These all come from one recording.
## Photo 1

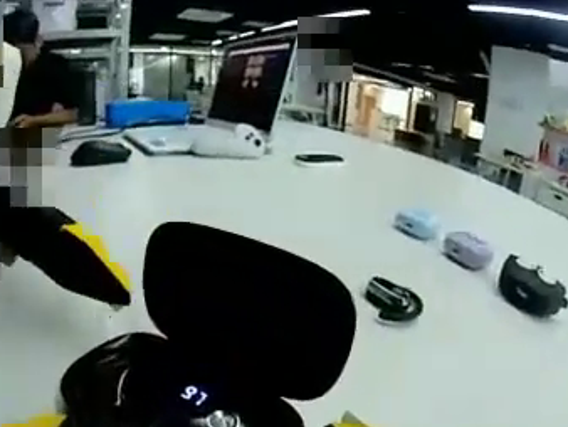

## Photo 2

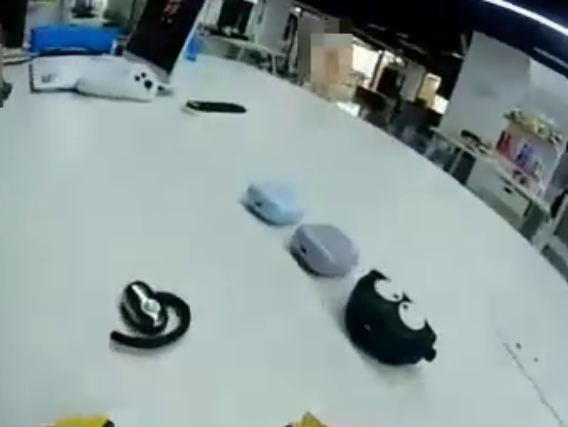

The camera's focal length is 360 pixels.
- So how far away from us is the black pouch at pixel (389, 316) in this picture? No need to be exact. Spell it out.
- twenty-one centimetres
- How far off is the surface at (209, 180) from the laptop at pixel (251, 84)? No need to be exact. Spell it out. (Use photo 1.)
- forty centimetres
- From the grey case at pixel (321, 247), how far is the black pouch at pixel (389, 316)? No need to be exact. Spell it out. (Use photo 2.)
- eight centimetres
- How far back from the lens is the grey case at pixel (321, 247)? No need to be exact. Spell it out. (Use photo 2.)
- twenty-seven centimetres
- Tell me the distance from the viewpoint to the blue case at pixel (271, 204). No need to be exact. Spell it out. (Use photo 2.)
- thirty-one centimetres
